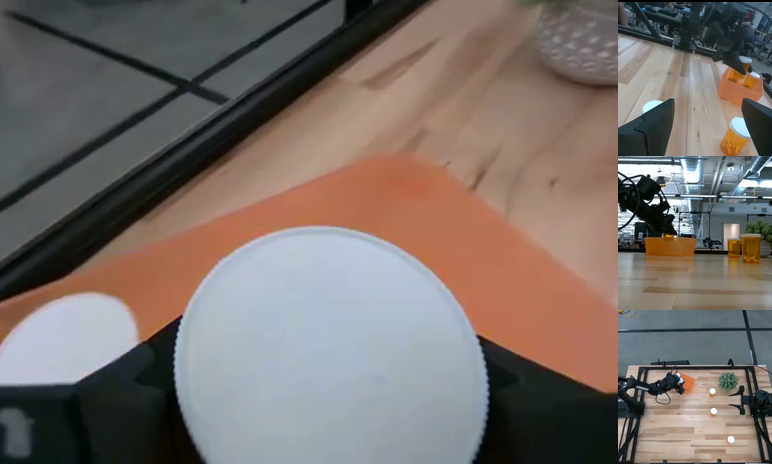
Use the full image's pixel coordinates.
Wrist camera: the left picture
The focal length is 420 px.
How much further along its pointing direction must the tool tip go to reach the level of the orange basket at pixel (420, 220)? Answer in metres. 0.055 metres.
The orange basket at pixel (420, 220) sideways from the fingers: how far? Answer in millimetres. 48 millimetres to the right.
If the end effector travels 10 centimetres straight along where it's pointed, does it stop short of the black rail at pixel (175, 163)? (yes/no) Yes.
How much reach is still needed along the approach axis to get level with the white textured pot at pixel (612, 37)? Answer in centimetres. 19.4 centimetres.
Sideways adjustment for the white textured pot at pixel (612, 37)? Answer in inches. 8.2 inches to the right.
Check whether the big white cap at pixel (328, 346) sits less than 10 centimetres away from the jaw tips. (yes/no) Yes.
